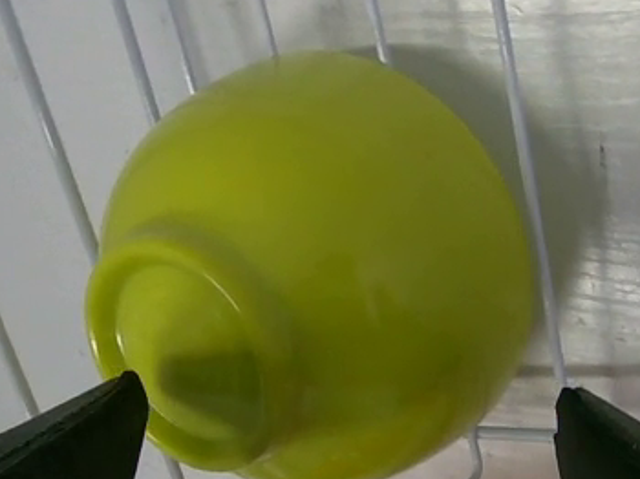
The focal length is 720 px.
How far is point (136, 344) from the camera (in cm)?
14.5
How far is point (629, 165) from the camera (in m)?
0.168
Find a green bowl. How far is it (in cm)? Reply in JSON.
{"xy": [317, 264], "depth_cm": 13.4}
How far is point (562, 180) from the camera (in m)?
0.177
